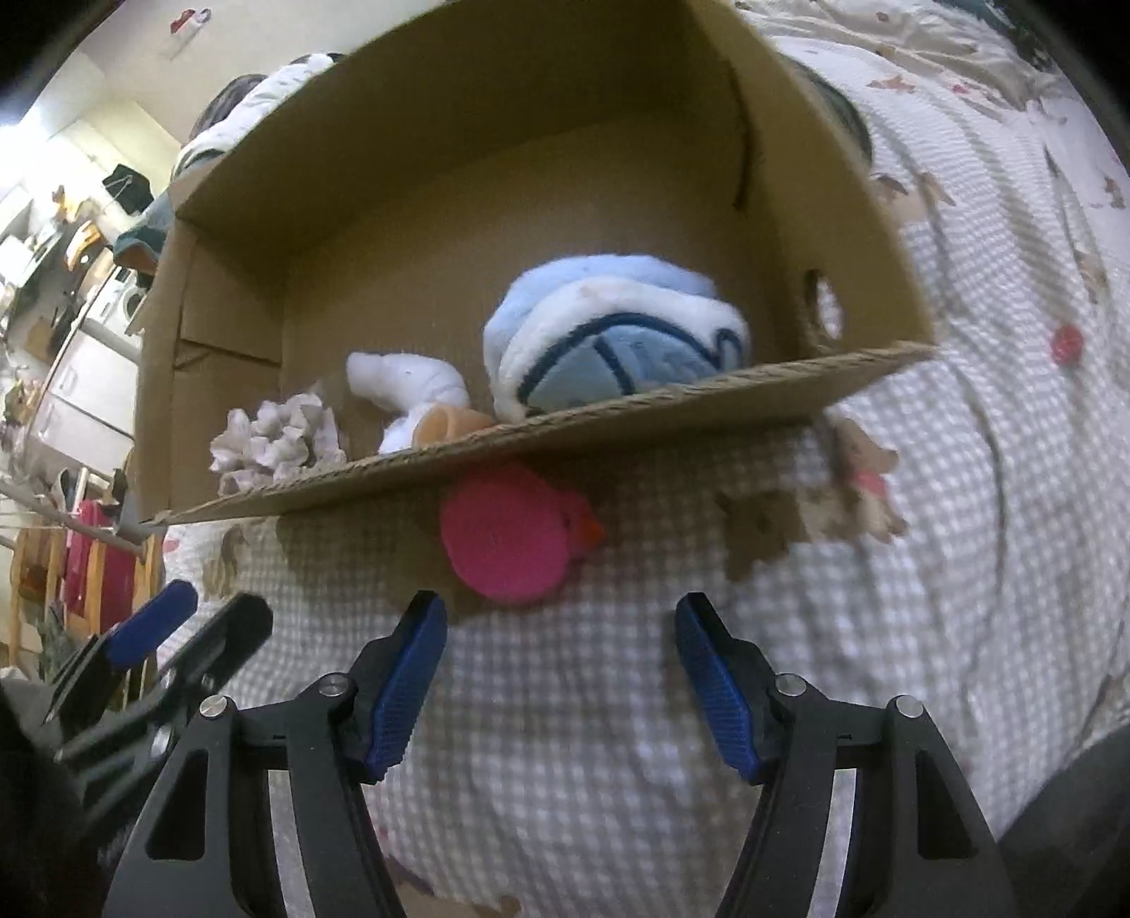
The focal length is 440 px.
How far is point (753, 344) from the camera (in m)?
0.146
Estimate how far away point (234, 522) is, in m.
0.216
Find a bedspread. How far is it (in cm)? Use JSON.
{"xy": [563, 779], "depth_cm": 10.5}
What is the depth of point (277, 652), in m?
0.174
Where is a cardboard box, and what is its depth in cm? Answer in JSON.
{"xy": [492, 138], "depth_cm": 17.1}
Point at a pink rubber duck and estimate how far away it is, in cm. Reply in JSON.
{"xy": [512, 534], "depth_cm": 12.4}
